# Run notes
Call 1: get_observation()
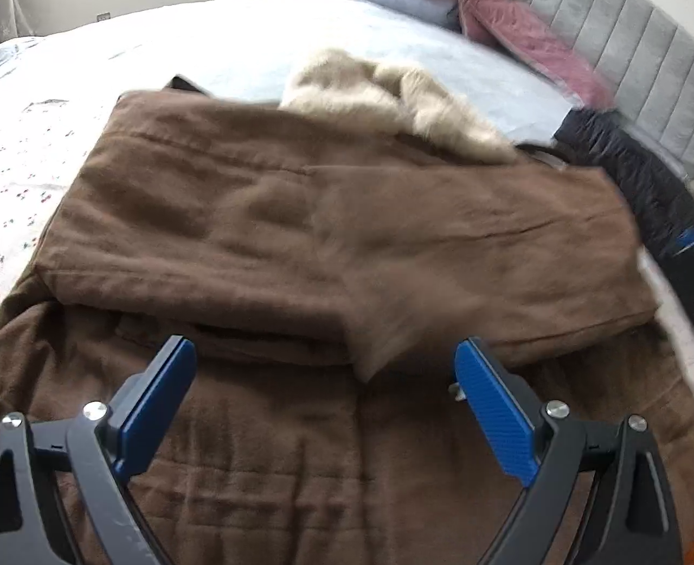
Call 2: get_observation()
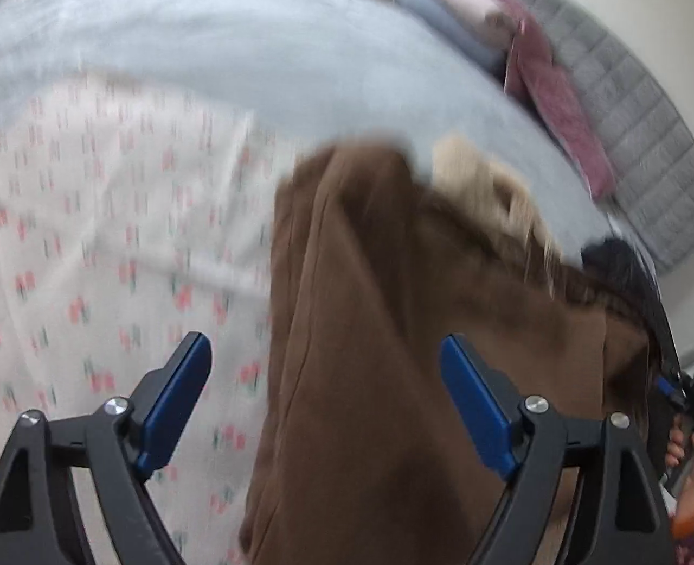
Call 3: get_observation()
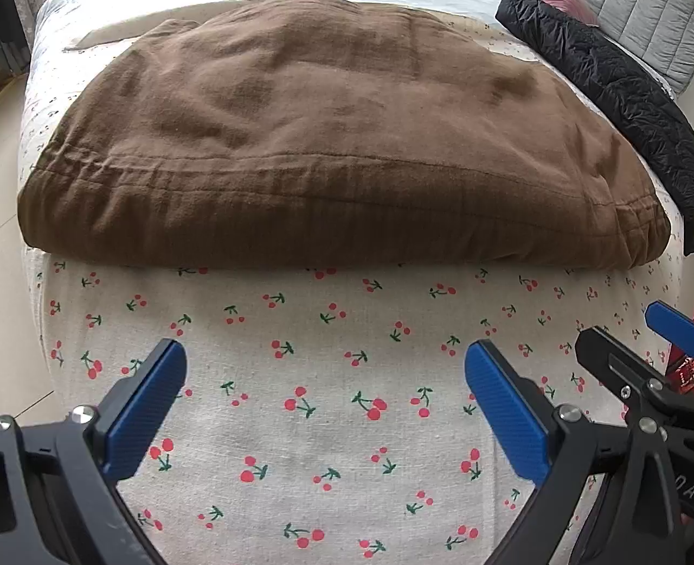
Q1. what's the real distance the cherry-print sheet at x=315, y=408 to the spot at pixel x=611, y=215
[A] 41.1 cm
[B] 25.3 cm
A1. B

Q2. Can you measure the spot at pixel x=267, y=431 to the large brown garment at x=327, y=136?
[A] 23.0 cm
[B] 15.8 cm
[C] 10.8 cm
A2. B

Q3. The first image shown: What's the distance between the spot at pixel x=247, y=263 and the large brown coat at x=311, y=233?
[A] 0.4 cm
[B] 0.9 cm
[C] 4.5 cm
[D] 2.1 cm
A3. C

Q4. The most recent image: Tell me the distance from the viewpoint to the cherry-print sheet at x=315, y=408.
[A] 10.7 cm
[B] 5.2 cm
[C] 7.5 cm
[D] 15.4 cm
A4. D

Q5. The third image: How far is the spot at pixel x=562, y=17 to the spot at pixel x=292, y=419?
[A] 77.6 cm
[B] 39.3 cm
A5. A

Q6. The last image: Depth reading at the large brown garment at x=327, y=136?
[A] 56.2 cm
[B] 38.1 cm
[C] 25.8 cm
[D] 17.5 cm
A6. D

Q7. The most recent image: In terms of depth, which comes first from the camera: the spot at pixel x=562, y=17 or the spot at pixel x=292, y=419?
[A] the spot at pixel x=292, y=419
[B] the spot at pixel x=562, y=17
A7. A

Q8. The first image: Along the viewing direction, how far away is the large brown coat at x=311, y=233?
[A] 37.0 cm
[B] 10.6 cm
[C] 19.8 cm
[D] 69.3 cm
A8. C

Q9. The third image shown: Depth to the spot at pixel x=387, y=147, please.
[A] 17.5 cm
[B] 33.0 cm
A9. A

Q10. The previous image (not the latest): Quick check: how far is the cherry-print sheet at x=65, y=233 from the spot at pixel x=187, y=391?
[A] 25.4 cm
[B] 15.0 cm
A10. B

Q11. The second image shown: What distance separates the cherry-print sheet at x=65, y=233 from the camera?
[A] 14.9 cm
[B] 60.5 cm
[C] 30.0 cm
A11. A

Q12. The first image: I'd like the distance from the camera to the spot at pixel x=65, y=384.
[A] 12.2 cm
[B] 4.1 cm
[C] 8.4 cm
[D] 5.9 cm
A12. A

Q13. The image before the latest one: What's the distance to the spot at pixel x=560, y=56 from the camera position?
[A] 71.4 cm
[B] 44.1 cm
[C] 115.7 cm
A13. C

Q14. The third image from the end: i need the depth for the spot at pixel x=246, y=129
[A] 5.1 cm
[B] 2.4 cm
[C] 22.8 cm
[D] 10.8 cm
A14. C

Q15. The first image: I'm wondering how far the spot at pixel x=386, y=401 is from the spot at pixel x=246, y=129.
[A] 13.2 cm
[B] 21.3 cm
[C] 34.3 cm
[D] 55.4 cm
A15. B

